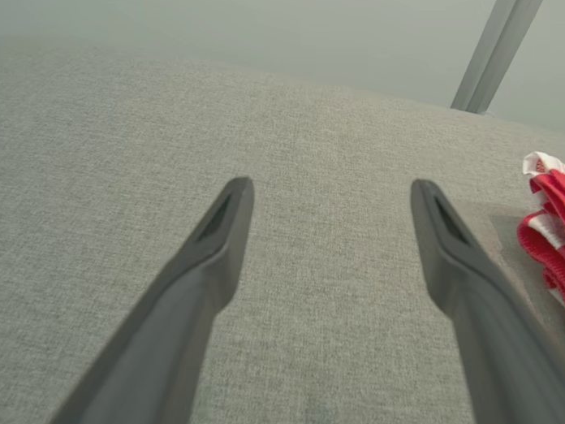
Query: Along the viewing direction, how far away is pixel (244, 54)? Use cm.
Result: About 67.8 cm from the camera.
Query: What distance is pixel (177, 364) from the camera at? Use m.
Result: Estimated at 0.068 m.
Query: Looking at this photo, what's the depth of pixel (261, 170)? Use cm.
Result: Maybe 26.1 cm.
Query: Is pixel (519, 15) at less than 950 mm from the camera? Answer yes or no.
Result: yes
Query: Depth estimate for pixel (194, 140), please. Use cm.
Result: Pixel (194, 140) sits about 27.5 cm away.
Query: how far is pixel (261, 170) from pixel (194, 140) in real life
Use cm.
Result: approx 5.4 cm
